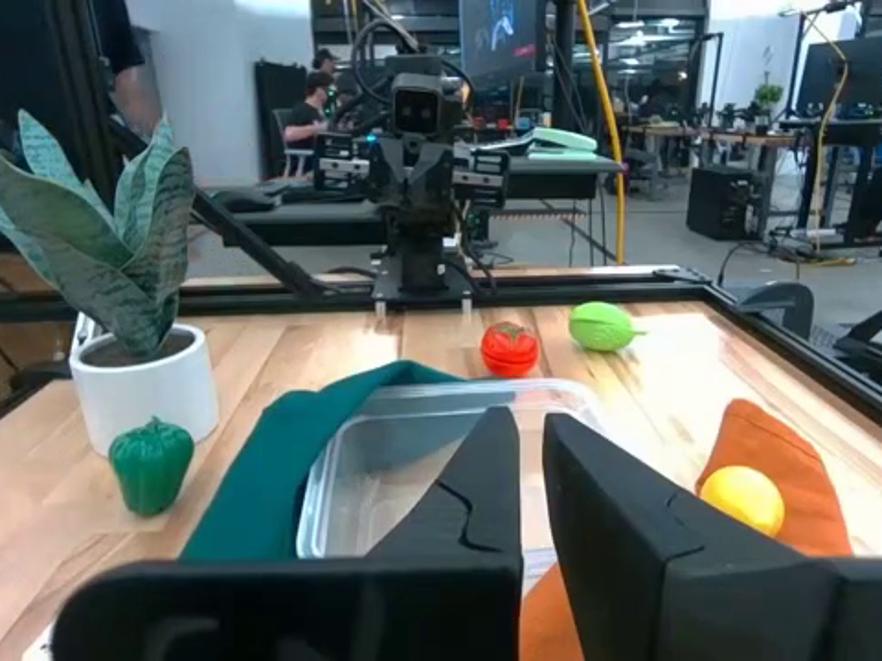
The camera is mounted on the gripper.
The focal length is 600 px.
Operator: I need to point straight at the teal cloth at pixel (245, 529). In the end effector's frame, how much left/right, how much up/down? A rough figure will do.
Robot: left: 116 millimetres / down: 132 millimetres
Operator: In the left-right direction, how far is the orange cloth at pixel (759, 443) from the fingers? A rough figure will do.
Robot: right: 186 millimetres
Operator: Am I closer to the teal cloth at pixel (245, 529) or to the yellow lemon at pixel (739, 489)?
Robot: the teal cloth
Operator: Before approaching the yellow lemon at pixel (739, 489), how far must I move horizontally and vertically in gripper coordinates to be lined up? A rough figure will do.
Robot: right: 147 millimetres / down: 145 millimetres
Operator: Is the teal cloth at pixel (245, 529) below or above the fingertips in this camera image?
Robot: below
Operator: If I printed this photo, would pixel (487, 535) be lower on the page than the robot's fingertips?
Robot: yes
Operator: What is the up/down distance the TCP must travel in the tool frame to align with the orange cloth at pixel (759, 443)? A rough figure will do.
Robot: down: 149 millimetres
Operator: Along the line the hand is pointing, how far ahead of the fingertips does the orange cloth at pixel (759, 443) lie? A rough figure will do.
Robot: ~248 millimetres
